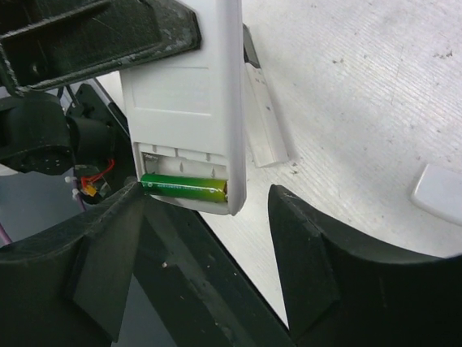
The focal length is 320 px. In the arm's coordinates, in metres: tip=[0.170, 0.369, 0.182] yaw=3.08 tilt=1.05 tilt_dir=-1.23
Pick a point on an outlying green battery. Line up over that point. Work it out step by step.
Outlying green battery: pixel (202, 188)
Spot straight below the gripper: (204, 191)
Error right in the image ≈ 0.006 m
Error up in the image ≈ 0.002 m
Image right, in the arm's axes = (cos(yaw), sin(yaw)) = (cos(3.08), sin(3.08)) = (-0.998, 0.062)
Image up, in the arm's axes = (-sin(yaw), cos(yaw)) = (-0.062, -0.998)
Move = error right * image right + error up * image up = 0.006 * (-0.998, 0.062) + 0.002 * (-0.062, -0.998) = (-0.006, -0.002) m
New position = tip + move = (0.170, 0.369) + (-0.006, -0.002) = (0.164, 0.367) m
Length of the move = sqrt((-0.006)^2 + (-0.002)^2) = 0.006 m
Lined up to begin with (within 0.02 m)? 0.006 < 0.02, so yes
